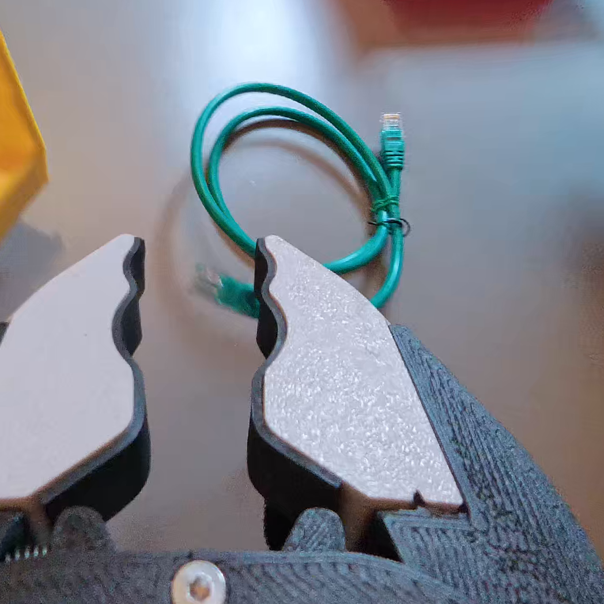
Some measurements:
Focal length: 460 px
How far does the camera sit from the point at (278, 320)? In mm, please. It's roughly 97 millimeters from the lens.
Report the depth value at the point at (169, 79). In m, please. It's 0.270 meters away.
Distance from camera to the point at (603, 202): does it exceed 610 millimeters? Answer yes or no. No.
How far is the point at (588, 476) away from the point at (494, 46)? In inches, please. They're about 12.1 inches apart.
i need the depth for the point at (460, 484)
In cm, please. The point at (460, 484) sits about 7.3 centimeters away.
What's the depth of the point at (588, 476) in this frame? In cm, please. It's 28.6 centimeters away.
